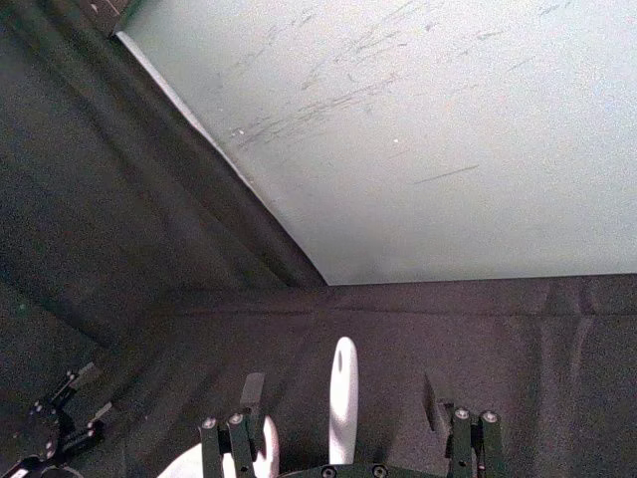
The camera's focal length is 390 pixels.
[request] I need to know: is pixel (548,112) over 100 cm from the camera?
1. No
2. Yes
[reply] 1
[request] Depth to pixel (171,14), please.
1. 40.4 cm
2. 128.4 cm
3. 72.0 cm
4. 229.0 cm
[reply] 3
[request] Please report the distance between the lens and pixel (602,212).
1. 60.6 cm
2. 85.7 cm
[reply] 1
